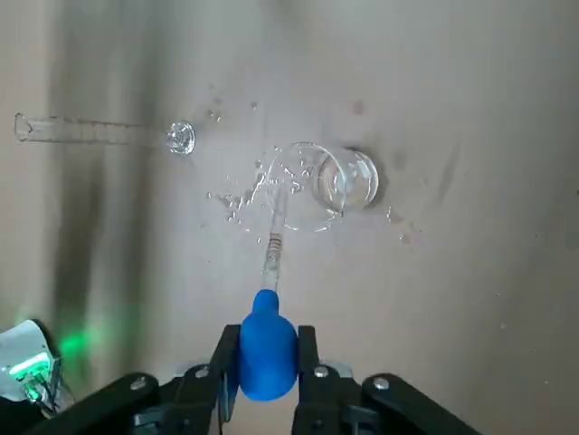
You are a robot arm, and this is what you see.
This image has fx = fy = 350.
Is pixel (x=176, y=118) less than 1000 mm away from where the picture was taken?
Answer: yes
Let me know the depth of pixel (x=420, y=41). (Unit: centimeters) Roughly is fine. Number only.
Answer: 39
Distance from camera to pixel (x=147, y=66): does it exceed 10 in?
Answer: yes
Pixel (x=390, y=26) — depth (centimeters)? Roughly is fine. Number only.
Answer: 41
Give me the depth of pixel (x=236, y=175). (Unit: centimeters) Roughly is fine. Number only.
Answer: 55
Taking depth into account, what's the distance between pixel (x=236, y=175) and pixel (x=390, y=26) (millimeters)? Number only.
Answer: 290
